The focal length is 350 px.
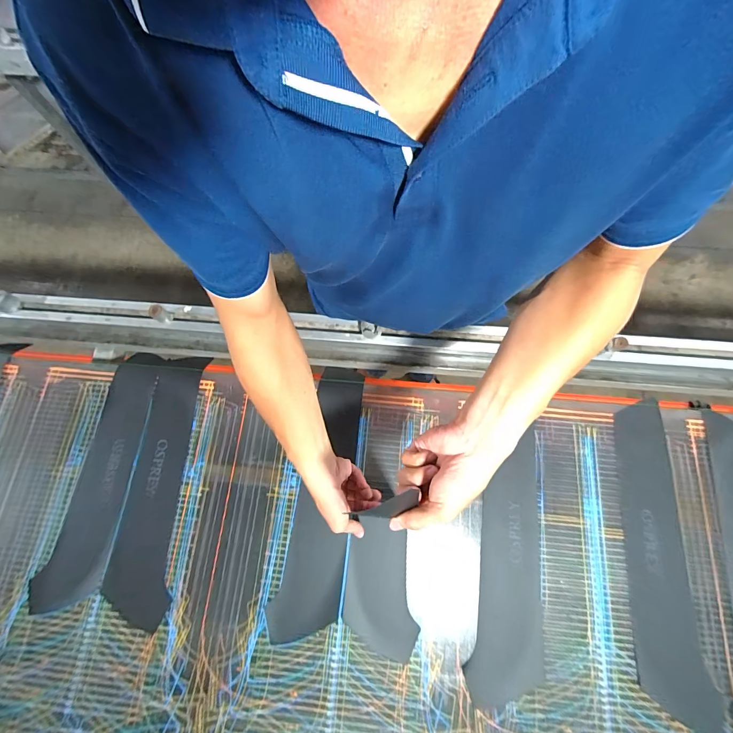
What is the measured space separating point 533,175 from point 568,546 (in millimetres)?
589

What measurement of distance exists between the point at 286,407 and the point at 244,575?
1.079ft

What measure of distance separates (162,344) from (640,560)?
0.93 m

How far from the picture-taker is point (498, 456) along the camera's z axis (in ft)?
1.15

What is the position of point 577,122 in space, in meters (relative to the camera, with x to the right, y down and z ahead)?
(0.116, -0.134, 0.191)

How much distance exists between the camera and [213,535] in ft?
1.94

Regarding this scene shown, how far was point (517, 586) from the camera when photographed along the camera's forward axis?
1.831ft

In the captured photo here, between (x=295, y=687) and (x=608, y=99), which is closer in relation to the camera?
(x=608, y=99)

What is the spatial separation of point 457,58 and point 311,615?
26.56 inches

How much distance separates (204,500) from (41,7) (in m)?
0.61

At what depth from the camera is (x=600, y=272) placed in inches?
13.53

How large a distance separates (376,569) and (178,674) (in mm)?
341

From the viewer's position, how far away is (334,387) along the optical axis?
26.93 inches

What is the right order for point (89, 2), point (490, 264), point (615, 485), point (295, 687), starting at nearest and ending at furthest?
point (89, 2) → point (490, 264) → point (295, 687) → point (615, 485)

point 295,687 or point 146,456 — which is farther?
point 146,456

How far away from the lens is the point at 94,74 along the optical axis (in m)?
0.17

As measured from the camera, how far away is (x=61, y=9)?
153 mm

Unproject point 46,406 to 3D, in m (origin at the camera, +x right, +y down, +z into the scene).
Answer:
(-0.603, 0.075, 0.657)

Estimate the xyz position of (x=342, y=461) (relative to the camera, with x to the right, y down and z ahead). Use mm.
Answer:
(-36, 145, 534)

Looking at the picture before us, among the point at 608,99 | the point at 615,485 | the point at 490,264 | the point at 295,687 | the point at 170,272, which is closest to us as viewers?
the point at 608,99

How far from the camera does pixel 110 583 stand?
57.4 cm

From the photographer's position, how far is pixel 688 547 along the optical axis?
1.888 ft

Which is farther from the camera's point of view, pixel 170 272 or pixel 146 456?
pixel 170 272
